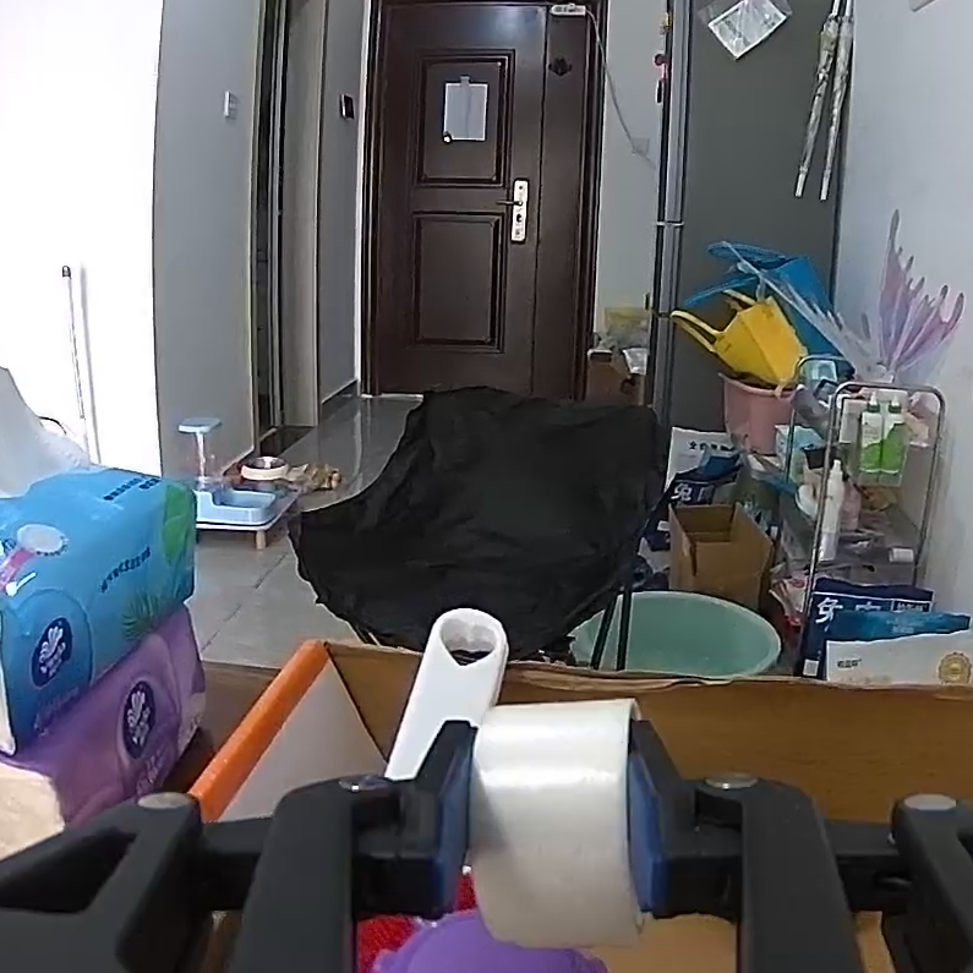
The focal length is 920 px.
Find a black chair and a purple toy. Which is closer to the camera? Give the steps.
Black chair: pixel (488, 521), depth: about 156.5 cm
Purple toy: pixel (488, 962), depth: about 18.2 cm
Depths: 18.2 < 156.5
Closer to the camera: purple toy
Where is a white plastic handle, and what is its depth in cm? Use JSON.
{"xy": [452, 693], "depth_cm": 28.3}
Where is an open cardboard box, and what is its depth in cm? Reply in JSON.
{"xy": [862, 736], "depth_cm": 30.8}
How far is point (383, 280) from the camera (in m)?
4.45
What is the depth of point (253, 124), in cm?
296.6
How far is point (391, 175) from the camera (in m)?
4.28
